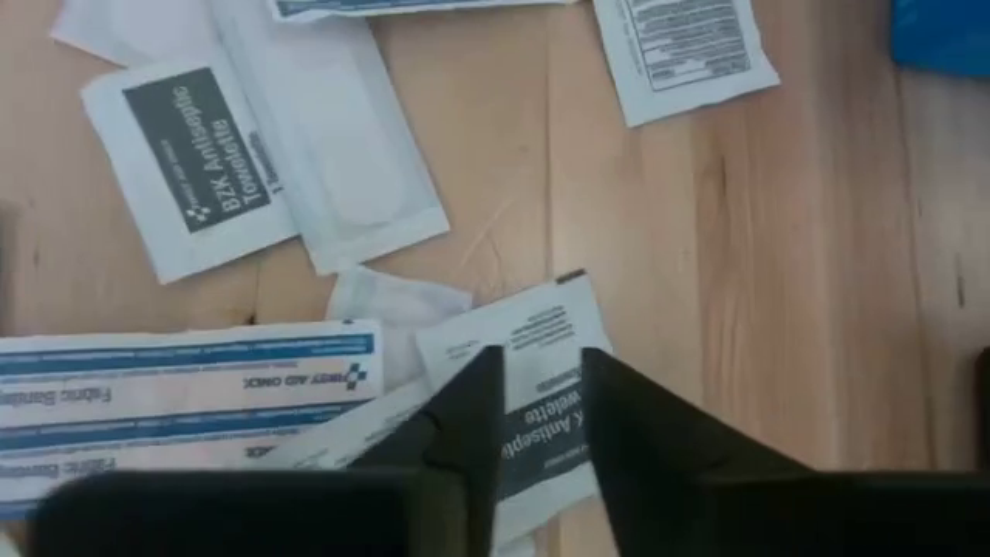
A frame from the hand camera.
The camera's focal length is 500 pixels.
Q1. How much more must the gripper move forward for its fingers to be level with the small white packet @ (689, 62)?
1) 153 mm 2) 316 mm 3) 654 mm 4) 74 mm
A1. 4

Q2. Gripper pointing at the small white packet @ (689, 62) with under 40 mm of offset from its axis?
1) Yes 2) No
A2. 2

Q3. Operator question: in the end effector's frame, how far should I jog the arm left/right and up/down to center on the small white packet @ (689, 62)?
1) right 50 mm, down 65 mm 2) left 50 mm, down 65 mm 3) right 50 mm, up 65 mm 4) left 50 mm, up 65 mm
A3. 3

